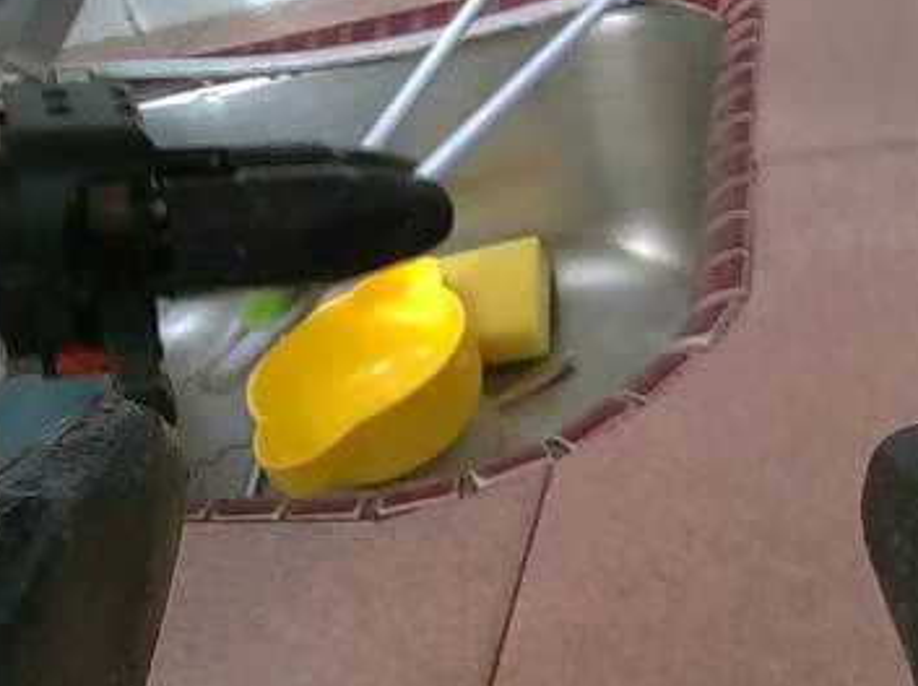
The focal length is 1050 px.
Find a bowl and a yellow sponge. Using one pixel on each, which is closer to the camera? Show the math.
Bowl: pixel (370, 388), depth ≈ 48.2 cm
Yellow sponge: pixel (503, 284), depth ≈ 53.3 cm
Compare the depths: 48.2 < 53.3
Answer: bowl
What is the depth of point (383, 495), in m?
0.234
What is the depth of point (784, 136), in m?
0.308
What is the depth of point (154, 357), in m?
0.235
